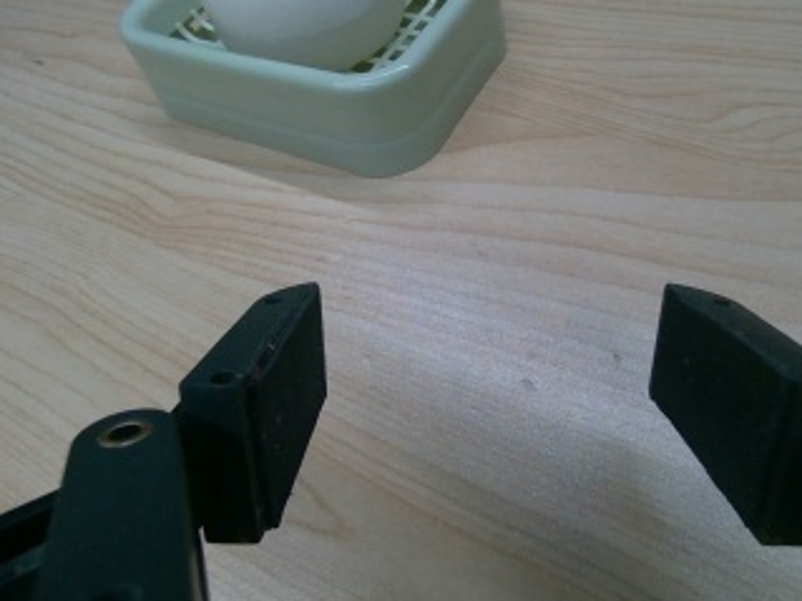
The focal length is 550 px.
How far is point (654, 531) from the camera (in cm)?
11.2
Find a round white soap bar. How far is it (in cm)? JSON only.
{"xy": [325, 33], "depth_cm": 16.3}
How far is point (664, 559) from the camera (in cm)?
10.9
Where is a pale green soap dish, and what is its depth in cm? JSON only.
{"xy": [365, 119], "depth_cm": 15.7}
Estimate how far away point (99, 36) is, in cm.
25.0
